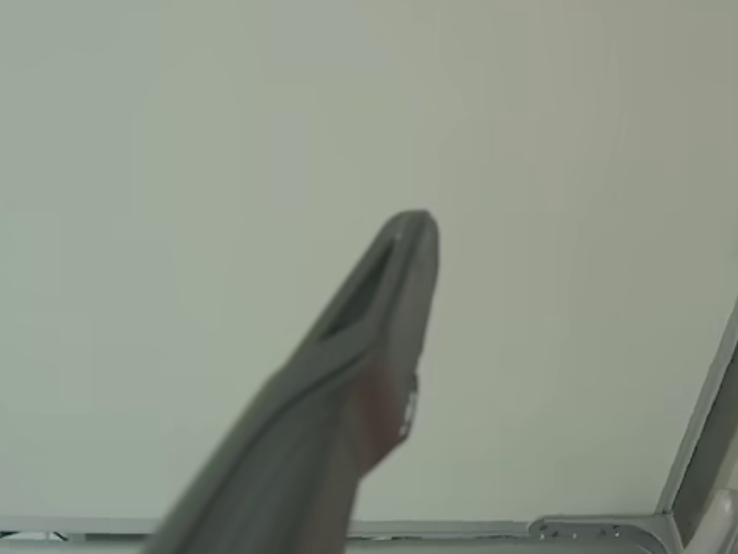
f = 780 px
(1) What depth does the camera see the spot at pixel <567, 151> at?
a: 0.68 m b: 1.54 m c: 2.31 m d: 1.02 m
Solution: a
(2) Determine whether the spot at pixel <677, 394> is located at a distance greater than 2 m from the camera.
a: Yes b: No
Solution: b
(3) Length of the straight line joining the spot at pixel <677, 394> and the spot at pixel <507, 551>?
a: 0.27 m b: 0.75 m c: 0.46 m
Solution: a
(4) which one is more distant the spot at pixel <507, 551> or the spot at pixel <442, 144>
a: the spot at pixel <442, 144> b: the spot at pixel <507, 551>
Solution: b
(5) Tell me the distance between the camera and the spot at pixel <156, 123>.
a: 1.36 m b: 0.68 m
Solution: b
